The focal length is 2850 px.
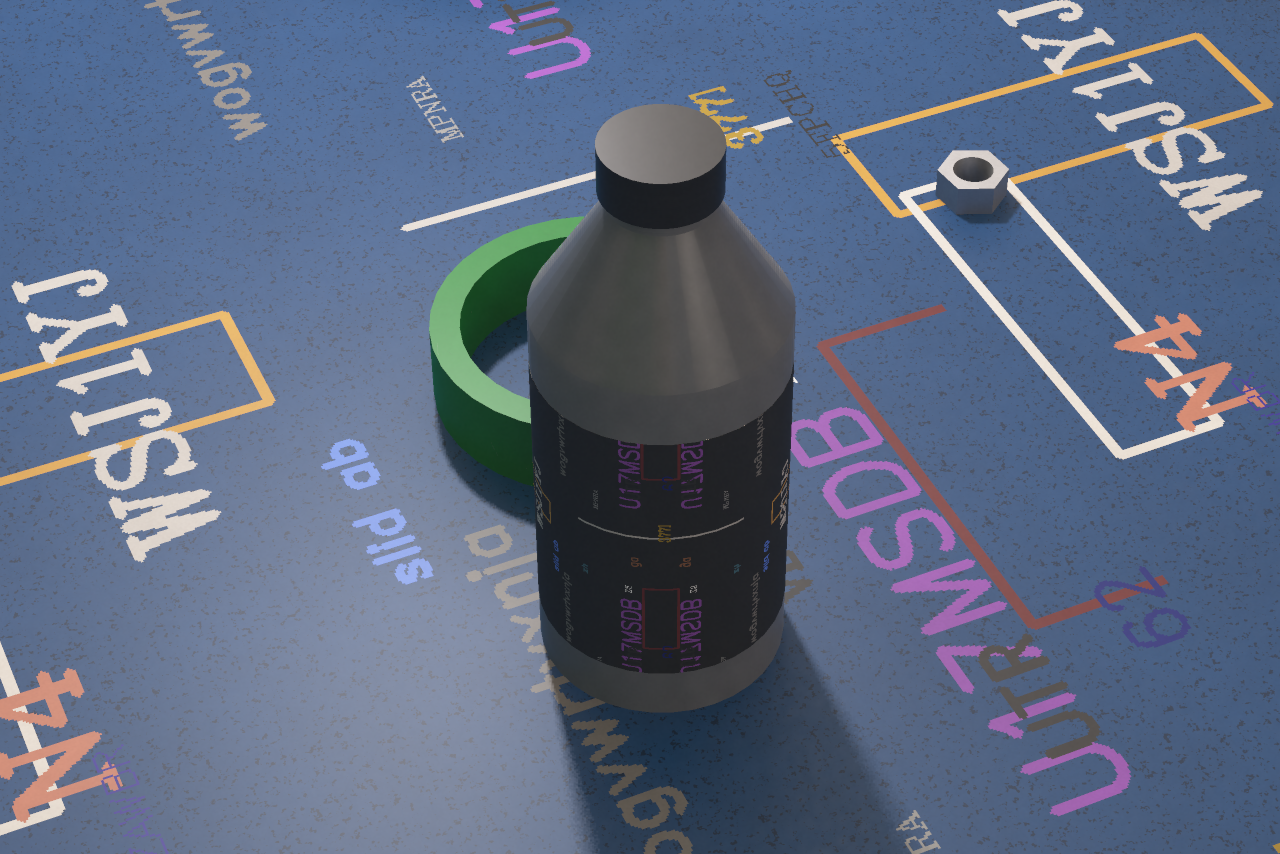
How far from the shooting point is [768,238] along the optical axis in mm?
876

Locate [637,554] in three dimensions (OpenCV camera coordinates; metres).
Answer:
(-0.001, 0.031, 0.696)

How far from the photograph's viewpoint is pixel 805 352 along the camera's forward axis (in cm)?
83.7

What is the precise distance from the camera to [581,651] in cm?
73.0

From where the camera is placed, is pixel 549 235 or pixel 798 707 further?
pixel 549 235

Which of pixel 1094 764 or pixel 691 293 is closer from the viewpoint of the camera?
pixel 691 293

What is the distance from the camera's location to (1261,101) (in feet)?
3.036

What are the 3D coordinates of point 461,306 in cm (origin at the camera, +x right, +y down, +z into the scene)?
(-5.1, -3.4, 81.6)

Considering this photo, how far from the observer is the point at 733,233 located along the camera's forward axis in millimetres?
664

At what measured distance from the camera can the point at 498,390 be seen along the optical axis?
79.0 cm

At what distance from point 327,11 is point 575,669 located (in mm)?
319

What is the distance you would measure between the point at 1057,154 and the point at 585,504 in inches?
10.99

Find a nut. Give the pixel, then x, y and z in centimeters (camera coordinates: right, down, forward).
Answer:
[972, 182], at (10.2, -7.5, 87.9)

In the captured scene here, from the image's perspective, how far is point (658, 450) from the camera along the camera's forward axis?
2.203 feet

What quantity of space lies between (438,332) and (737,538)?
146mm

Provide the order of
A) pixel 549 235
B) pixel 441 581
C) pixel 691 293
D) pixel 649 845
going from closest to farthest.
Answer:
1. pixel 691 293
2. pixel 649 845
3. pixel 441 581
4. pixel 549 235

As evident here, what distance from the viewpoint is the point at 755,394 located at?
671 mm

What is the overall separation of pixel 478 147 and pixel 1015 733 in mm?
287
